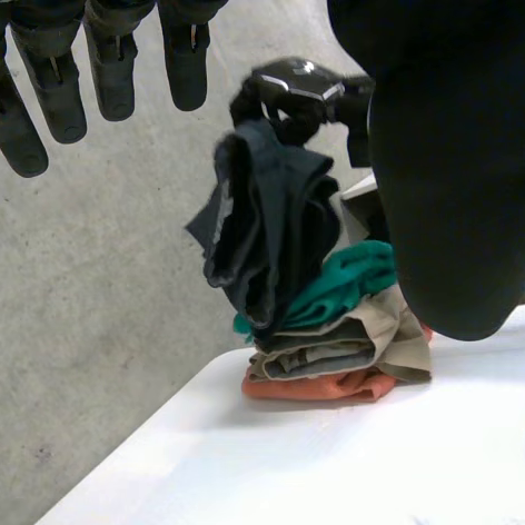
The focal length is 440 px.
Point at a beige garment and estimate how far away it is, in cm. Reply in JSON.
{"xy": [366, 339], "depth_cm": 51.8}
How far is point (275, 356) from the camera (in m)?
0.595
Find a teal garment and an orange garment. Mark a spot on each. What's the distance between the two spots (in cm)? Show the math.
Teal garment: at (349, 278), depth ≈ 53.4 cm
Orange garment: at (322, 386), depth ≈ 54.7 cm
Difference across the image ≈ 13.9 cm
Depth difference = 54.7 - 53.4 = 1.3 cm
Straight-line distance = sqrt(difference across the image^2 + depth difference^2) = sqrt(13.9^2 + 1.3^2) = 14.0 cm
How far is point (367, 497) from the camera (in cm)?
39.4
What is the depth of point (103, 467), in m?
0.678
